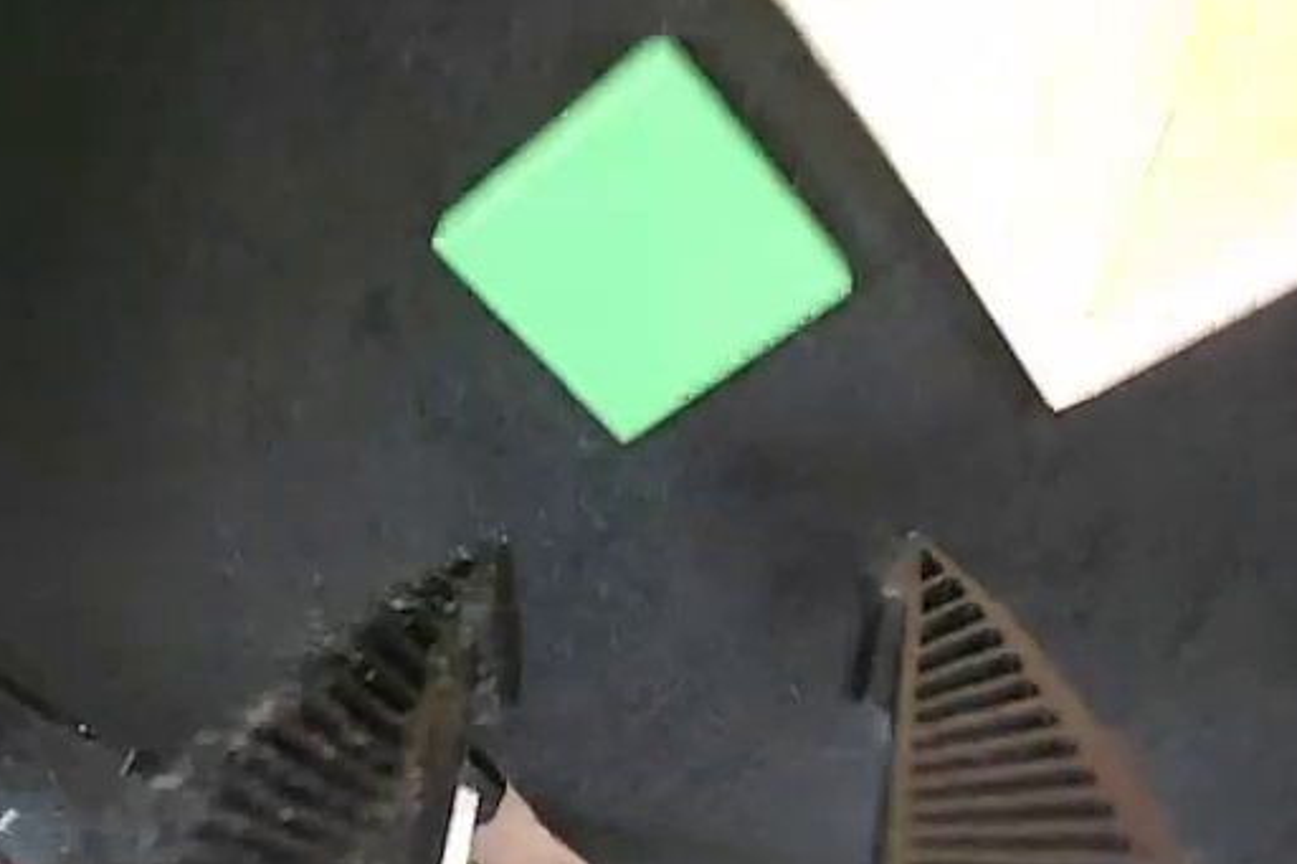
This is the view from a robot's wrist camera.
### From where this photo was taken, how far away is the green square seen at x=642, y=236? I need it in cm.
13.3 cm

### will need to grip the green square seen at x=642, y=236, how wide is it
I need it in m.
0.036 m

